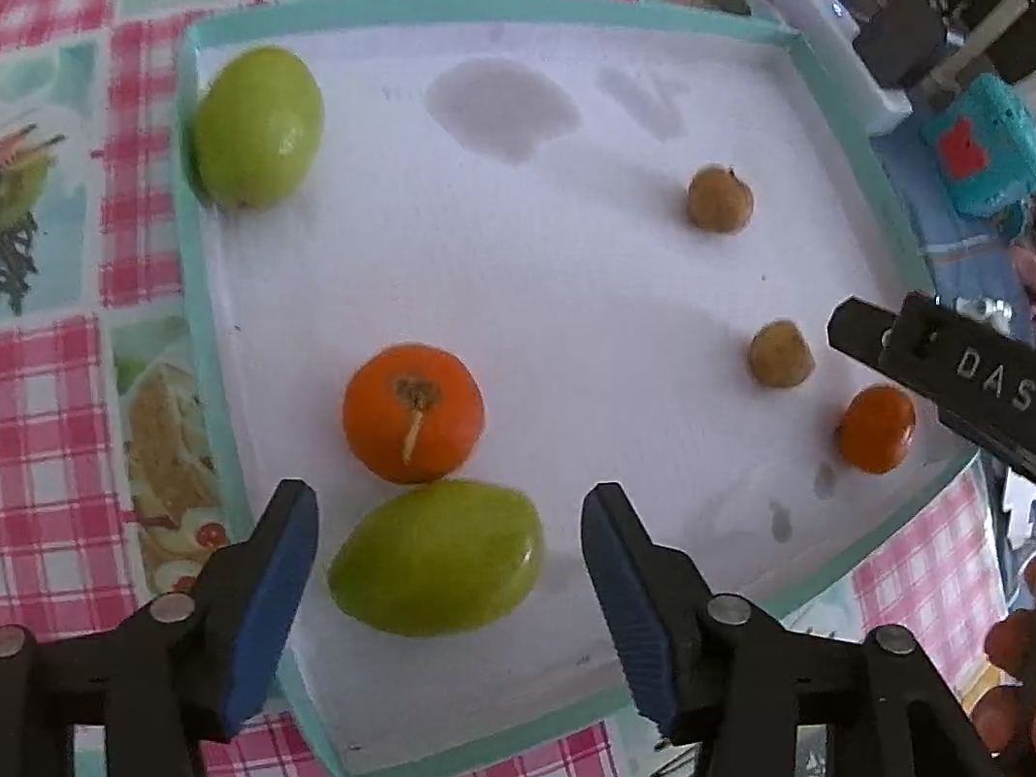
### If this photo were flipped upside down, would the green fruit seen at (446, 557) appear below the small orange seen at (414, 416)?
no

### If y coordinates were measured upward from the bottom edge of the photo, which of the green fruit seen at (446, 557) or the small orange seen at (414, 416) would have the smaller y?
the green fruit

